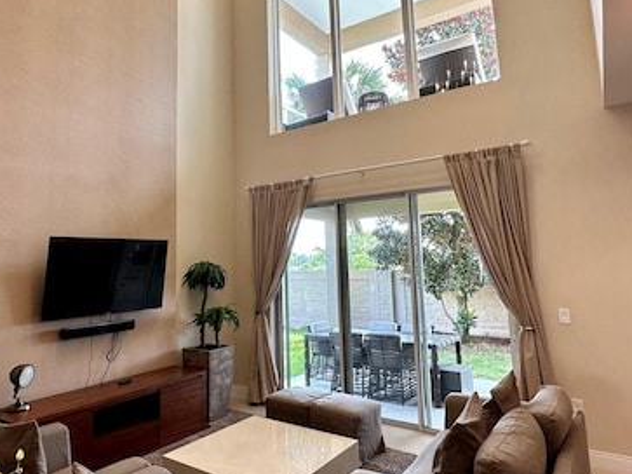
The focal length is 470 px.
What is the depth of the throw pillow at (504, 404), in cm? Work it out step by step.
Opposite edges: (512, 369), (489, 431)
Actual size ≈ 37.2 cm
Apparent size = √((512 - 489)² + (431 - 369)²) = 66 px
Depth = focal length × actual size / apparent size = 470 × 37.2 / 66 = 264.9 cm
